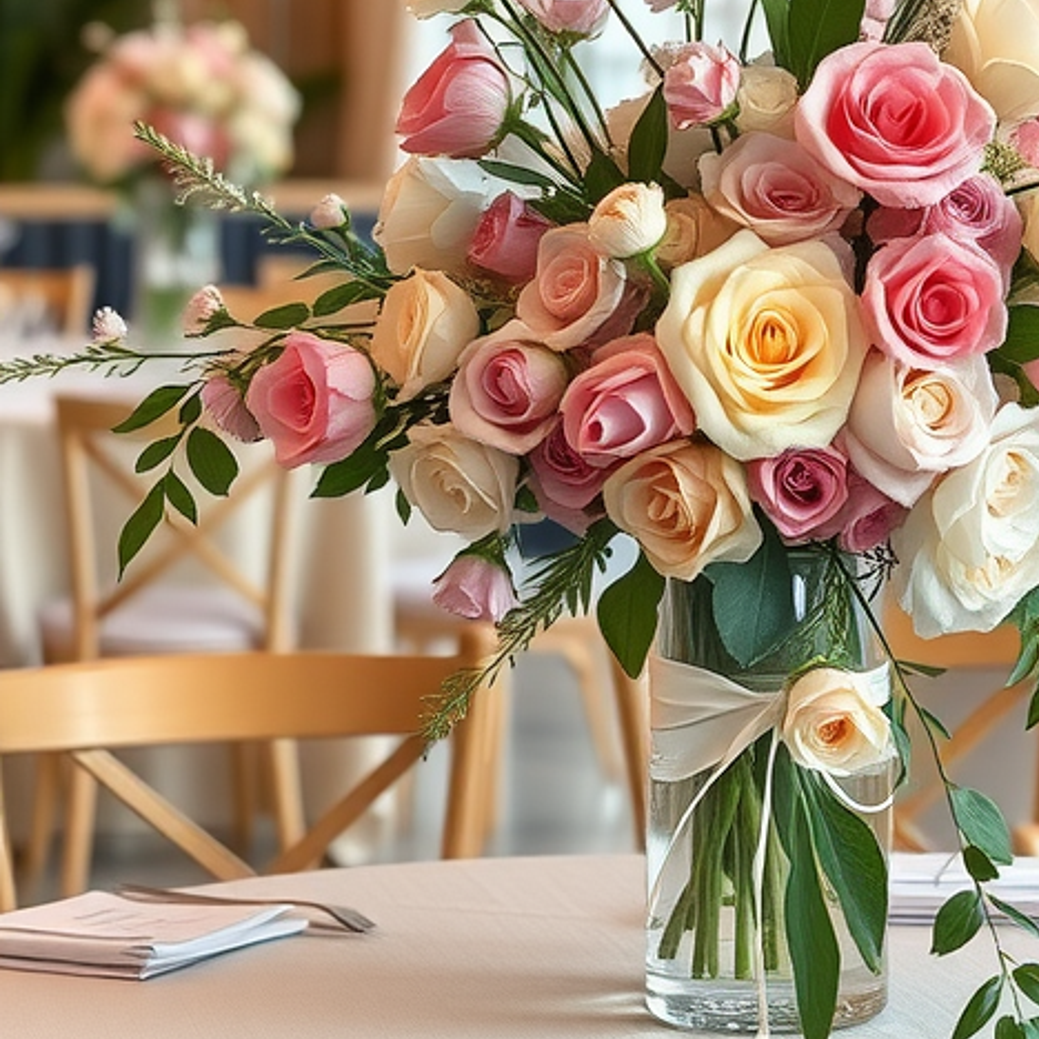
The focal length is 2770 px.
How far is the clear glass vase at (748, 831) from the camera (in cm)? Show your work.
Edge pixels: (796, 552), (778, 1032)
Actual size ~ 29.2 cm
Size in pixels = sqrt((796 - 778)**2 + (1032 - 552)**2) = 480 px
Depth = focal length * actual size / size in pixels = 2770 * 29.2 / 480 = 168.5 cm
